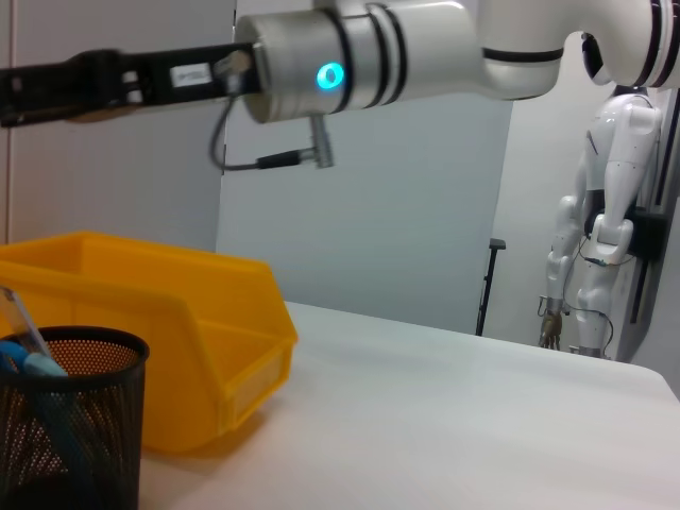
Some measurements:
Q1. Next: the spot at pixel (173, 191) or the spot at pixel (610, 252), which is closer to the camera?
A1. the spot at pixel (173, 191)

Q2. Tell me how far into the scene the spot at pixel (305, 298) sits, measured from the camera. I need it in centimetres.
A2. 95.8 centimeters

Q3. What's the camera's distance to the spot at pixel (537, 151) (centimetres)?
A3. 257.3 centimeters

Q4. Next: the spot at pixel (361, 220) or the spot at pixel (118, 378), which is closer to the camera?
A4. the spot at pixel (118, 378)

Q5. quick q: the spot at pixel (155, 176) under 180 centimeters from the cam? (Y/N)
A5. Y

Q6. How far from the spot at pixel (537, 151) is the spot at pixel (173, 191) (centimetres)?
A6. 206.5 centimeters

